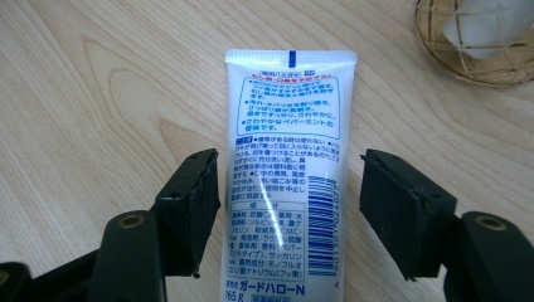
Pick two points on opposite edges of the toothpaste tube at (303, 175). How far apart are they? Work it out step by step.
Real size ≈ 4.4 cm
Edge pixels: (227, 174), (346, 177)
Apparent size = √((346 − 227)² + (177 − 174)²) = 119 px
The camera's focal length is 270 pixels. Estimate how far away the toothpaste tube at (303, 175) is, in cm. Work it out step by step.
Depth = focal length × real size / apparent size = 270 × 4.4 / 119 = 10.0 cm
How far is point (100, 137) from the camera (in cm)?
13.6
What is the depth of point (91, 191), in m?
0.129
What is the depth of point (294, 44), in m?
0.140
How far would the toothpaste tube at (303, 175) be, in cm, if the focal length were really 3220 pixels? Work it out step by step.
Depth = focal length × real size / apparent size = 3220 × 4.4 / 119 = 119.1 cm
